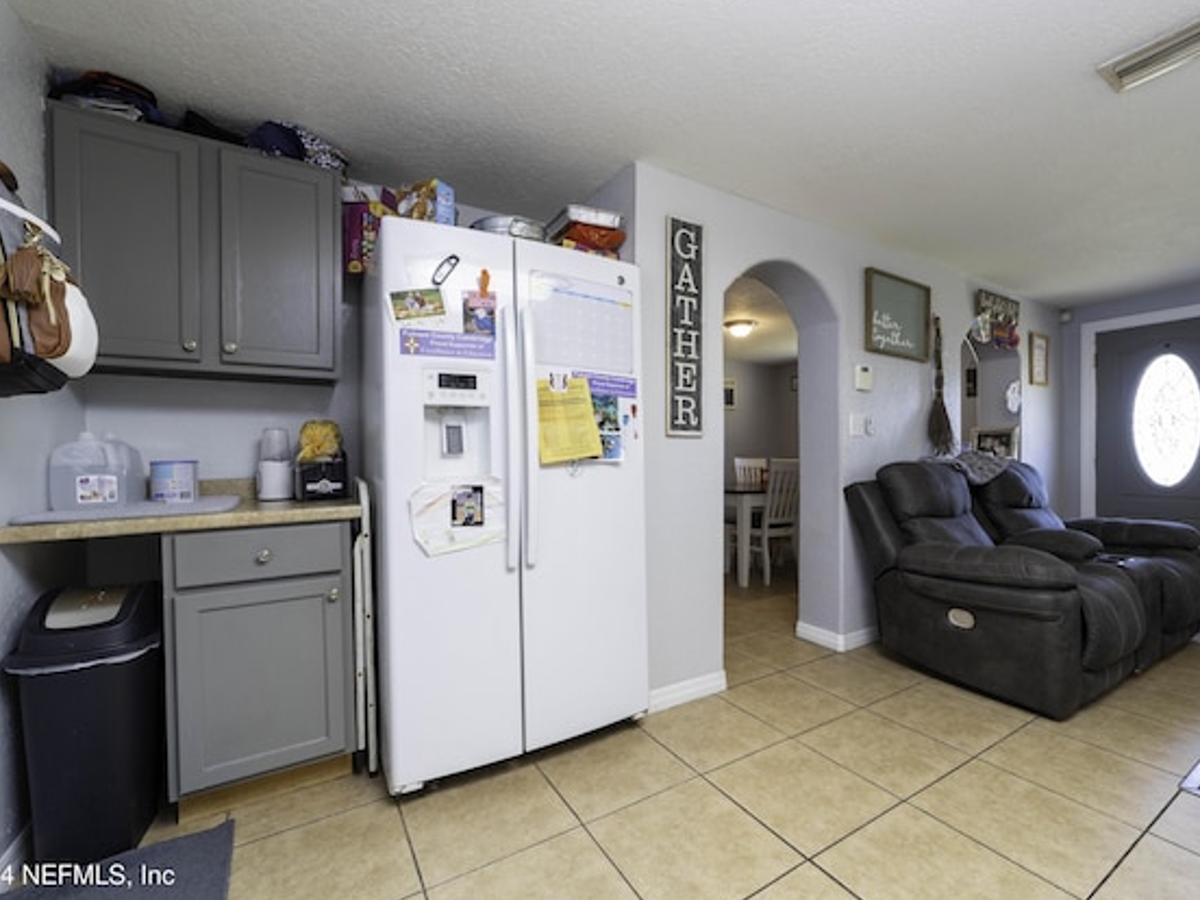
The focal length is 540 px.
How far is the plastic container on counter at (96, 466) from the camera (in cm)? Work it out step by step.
Edge pixels: (47, 470), (144, 470)
Physical size ≈ 30.3 cm
Size in pixels = 144 - 47 = 97 px
Depth = focal length * physical size / size in pixels = 540 * 30.3 / 97 = 168.7 cm
